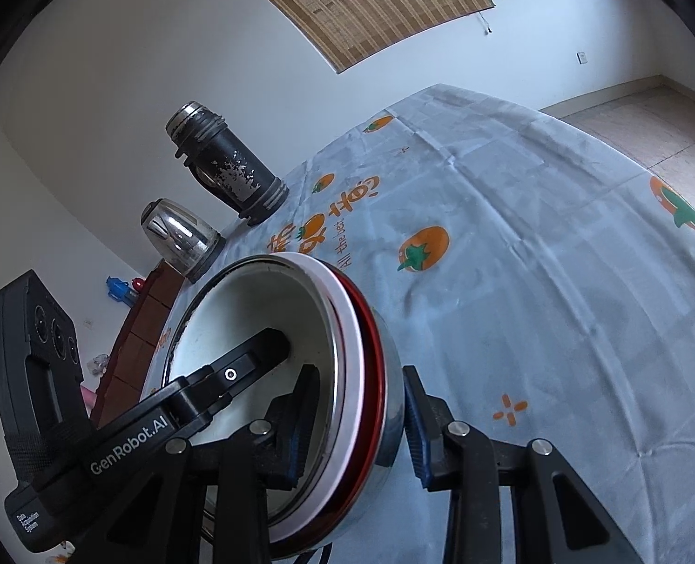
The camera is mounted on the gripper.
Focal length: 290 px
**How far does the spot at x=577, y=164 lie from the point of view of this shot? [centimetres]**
19.8 centimetres

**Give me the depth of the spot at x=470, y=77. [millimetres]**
1366 millimetres

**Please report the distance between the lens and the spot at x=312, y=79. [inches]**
56.1 inches

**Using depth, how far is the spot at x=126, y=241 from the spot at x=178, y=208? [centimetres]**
222.1 centimetres

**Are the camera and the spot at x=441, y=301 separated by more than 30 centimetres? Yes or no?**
no

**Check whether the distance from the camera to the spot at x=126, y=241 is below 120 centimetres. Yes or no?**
no

